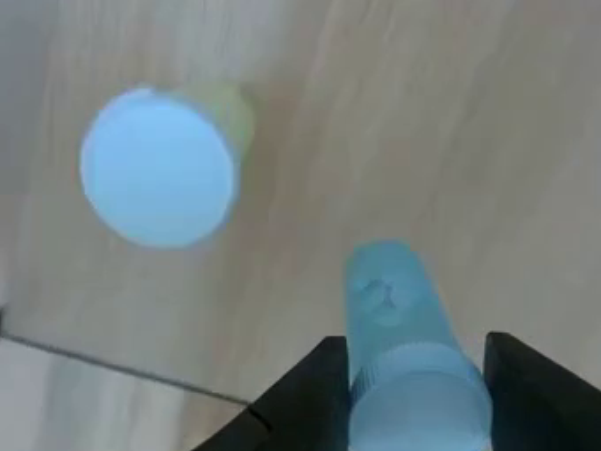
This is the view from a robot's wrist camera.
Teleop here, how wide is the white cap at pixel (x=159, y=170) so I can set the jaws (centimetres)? 2.6
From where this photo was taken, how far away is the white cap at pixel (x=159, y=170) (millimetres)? 97
